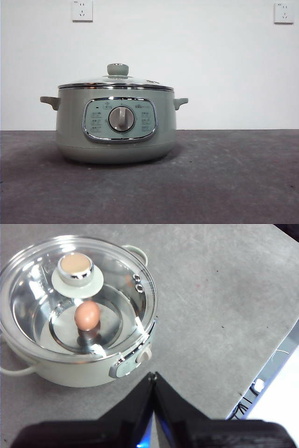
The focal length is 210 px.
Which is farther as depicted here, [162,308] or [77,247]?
[162,308]

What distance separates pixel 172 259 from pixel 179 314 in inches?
7.20

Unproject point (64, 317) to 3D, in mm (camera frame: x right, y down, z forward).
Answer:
(-174, -38, 419)

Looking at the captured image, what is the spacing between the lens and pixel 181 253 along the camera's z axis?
61.2 centimetres

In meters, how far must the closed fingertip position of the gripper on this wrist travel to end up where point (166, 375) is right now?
0.312

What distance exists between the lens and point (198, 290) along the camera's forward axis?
55.7cm

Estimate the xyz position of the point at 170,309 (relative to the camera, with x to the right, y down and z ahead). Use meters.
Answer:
(0.043, -0.065, 0.516)

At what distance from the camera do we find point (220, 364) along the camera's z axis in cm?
47.0

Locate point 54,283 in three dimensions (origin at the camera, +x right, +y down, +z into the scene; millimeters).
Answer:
(-137, -73, 297)

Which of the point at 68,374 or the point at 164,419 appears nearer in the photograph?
the point at 164,419

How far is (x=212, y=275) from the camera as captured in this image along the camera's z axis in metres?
0.591

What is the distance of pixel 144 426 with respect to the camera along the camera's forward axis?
9.5cm

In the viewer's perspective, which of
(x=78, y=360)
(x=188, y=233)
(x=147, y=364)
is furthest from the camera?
(x=188, y=233)

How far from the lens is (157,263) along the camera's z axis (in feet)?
1.894

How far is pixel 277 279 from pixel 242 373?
341 mm

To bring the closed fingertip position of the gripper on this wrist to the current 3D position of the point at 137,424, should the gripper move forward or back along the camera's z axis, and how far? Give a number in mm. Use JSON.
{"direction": "back", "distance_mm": 54}

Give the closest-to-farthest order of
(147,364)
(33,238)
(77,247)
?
(77,247)
(147,364)
(33,238)

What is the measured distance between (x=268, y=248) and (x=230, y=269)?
193mm

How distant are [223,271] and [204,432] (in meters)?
0.618

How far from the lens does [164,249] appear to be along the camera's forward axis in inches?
23.83

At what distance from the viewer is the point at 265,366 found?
524 millimetres

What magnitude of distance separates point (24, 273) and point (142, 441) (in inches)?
13.77

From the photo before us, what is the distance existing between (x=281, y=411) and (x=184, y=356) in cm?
27.2

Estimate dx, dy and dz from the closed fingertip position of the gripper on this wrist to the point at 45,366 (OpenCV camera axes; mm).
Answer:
(-148, 15, 161)

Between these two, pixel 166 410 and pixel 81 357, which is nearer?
pixel 166 410

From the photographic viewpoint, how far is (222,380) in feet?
1.491

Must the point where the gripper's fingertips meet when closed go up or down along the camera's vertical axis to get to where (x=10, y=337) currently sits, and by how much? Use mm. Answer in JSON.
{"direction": "up", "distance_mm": 25}
